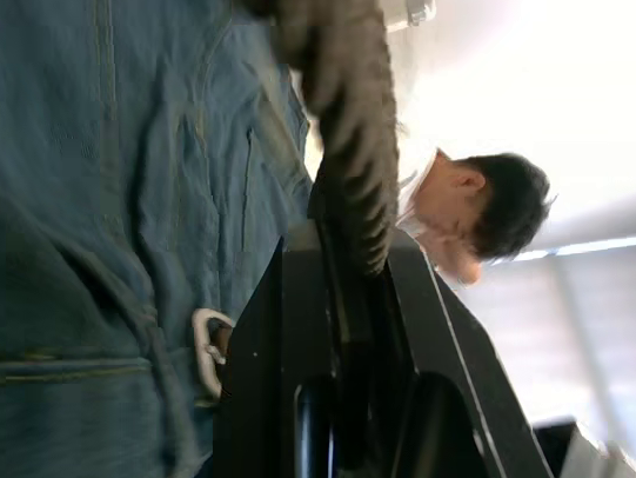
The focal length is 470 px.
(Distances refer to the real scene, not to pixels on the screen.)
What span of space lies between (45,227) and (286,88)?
0.337 meters

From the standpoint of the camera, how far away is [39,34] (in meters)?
0.142

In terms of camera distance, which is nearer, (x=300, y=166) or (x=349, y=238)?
(x=349, y=238)

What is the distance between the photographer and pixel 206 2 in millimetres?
278

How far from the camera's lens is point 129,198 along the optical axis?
0.568 ft

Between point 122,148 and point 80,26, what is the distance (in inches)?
1.79

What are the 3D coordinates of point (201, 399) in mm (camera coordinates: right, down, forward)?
(-49, 68, 193)

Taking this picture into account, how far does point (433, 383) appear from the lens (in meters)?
0.059

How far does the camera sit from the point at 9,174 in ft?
0.393

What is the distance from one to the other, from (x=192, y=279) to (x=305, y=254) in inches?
5.74

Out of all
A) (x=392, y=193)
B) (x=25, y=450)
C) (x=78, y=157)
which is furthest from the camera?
(x=78, y=157)

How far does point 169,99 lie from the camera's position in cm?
21.7

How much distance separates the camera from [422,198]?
3.071ft

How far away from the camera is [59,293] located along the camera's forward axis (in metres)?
0.126

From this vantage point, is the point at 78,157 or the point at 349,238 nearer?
the point at 349,238

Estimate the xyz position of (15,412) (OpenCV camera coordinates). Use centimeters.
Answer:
(-7.3, 4.2, 10.9)

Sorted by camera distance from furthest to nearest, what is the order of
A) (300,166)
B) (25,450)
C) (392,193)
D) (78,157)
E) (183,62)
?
(300,166), (183,62), (78,157), (25,450), (392,193)

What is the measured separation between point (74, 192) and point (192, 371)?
0.088 m

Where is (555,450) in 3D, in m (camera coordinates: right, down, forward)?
(0.096, 0.086, 0.188)

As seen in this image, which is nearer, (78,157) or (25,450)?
(25,450)

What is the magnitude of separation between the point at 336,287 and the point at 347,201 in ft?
0.045

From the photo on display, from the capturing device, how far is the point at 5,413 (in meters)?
0.106
